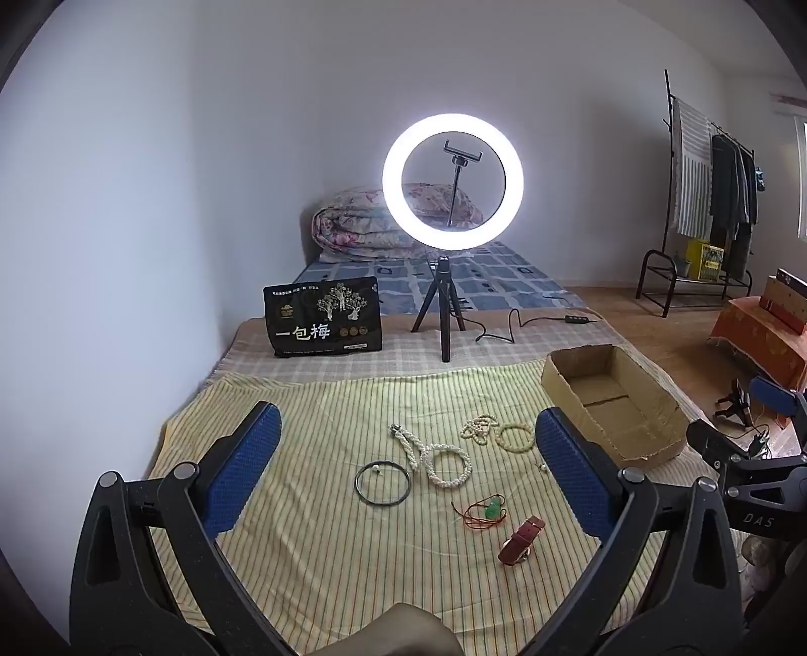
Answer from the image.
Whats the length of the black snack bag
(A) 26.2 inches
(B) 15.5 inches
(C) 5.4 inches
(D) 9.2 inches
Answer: D
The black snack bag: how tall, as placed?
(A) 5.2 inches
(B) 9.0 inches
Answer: A
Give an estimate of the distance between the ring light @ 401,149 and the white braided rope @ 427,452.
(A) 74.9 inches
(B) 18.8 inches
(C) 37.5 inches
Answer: B
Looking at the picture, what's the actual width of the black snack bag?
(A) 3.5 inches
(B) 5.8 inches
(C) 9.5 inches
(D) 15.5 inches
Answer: B
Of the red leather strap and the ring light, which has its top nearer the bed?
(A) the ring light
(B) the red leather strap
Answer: B
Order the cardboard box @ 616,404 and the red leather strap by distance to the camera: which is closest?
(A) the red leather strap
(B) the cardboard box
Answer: A
